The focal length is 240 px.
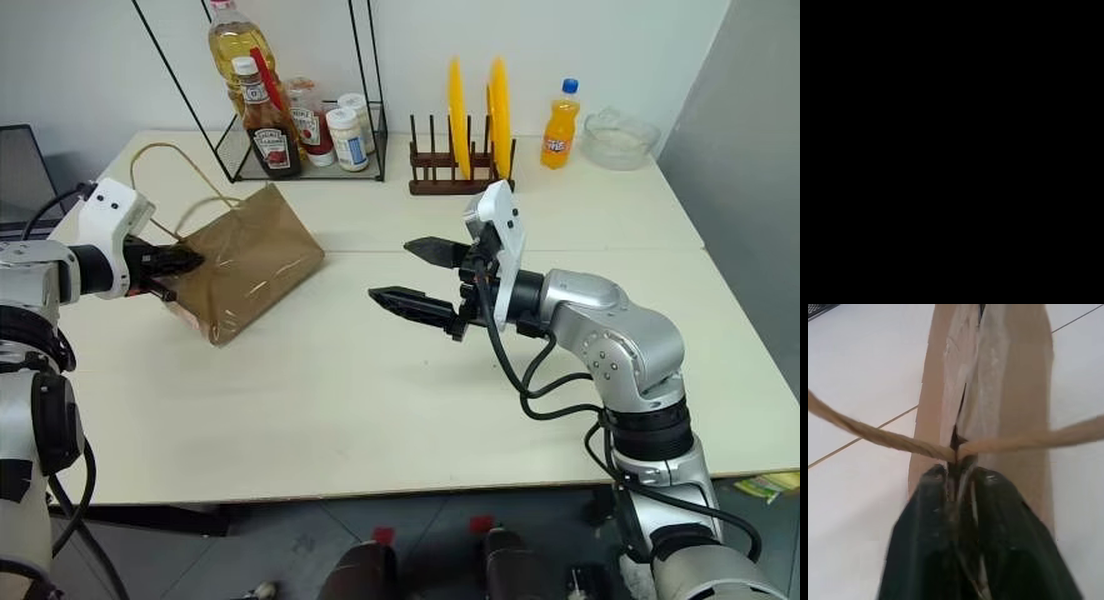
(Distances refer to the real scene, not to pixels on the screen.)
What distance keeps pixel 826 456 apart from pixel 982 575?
0.638ft

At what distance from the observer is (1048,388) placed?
0.212 metres

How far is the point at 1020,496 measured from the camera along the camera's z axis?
7.4 centimetres

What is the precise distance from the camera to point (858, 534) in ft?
0.598

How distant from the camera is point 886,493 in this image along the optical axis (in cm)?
19.3

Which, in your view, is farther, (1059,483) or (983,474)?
(1059,483)

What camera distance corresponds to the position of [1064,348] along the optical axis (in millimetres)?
231

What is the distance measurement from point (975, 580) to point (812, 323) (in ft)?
1.161

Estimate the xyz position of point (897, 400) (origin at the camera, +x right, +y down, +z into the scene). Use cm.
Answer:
(-5.6, -4.9, 23.0)

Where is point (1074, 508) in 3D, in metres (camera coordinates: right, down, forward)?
(0.082, 0.040, 0.175)

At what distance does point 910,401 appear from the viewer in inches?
8.95

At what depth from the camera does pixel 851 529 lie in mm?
185

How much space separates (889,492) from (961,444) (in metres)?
0.119

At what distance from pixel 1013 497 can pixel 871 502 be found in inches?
5.88

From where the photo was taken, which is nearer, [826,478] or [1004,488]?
[1004,488]

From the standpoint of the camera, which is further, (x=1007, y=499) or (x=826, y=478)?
(x=826, y=478)

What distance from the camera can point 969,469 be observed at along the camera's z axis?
91 millimetres

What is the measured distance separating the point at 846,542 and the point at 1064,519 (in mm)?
160

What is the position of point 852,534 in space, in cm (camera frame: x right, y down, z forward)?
(-8.0, 6.4, 18.3)

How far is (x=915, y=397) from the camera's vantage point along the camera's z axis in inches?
8.99

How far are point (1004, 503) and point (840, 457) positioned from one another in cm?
18.5
